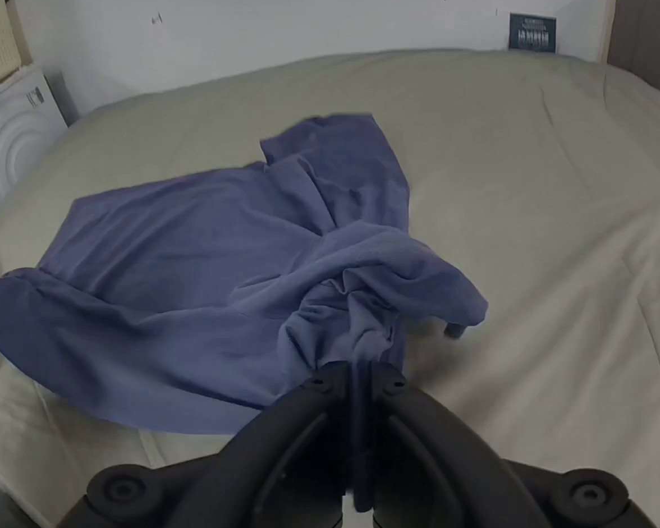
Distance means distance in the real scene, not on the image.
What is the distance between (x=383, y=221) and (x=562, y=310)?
0.182 m

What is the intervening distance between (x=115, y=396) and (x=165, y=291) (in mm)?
114

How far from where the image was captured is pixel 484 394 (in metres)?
0.203

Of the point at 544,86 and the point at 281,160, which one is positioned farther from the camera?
the point at 544,86

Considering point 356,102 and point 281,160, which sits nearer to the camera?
point 281,160

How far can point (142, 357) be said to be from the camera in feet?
0.784

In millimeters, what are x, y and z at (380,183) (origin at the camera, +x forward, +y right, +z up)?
(326, 53, 85)

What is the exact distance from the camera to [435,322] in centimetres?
24.8

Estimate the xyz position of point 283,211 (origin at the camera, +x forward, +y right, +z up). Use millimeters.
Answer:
(312, -47, 52)

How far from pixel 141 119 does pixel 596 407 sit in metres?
1.063

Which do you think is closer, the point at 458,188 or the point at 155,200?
the point at 458,188

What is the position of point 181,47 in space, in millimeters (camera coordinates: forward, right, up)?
(878, -552, 739)

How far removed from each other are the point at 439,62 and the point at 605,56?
2.214 ft

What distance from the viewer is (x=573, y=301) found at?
0.226m

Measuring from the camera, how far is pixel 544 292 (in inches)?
9.41

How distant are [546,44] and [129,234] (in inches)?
48.54

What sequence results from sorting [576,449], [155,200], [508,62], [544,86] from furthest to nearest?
[508,62], [544,86], [155,200], [576,449]

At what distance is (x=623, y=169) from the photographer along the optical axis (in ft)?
0.990

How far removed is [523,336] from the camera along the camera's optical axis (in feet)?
0.728

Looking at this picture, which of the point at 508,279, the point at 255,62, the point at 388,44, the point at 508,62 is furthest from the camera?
the point at 255,62

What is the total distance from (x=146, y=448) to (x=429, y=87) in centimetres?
69.8

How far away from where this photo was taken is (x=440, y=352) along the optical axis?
23.2 centimetres

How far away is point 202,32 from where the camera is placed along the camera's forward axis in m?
0.838
